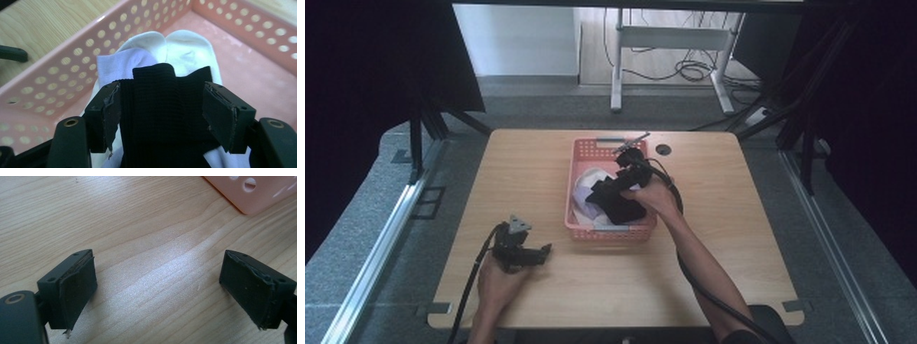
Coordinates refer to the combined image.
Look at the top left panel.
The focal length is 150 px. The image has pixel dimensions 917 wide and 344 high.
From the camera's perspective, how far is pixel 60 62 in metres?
0.148

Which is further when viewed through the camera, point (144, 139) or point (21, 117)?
point (21, 117)

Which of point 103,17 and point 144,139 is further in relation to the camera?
point 103,17

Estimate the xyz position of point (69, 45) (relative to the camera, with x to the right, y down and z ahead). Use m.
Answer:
(-0.075, -0.037, 0.143)

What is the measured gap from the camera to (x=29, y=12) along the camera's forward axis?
0.294 meters

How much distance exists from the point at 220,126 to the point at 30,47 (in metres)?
0.313

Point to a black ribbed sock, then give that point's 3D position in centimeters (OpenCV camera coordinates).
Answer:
(161, 105), at (1.0, 1.7, 11.7)

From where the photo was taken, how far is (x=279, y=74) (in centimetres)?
18.4

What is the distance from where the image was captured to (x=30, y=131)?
15.7cm

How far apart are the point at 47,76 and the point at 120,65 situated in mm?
77

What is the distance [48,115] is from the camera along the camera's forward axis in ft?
0.605

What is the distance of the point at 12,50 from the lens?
0.737 ft

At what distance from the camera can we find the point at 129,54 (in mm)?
194

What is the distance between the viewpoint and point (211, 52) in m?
0.199

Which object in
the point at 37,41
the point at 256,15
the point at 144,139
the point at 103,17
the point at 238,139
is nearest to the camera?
the point at 238,139

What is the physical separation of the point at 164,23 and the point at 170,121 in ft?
0.517

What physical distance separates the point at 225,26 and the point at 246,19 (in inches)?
1.16

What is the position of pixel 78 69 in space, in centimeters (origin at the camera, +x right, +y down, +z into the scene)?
(-7.8, -1.6, 16.9)
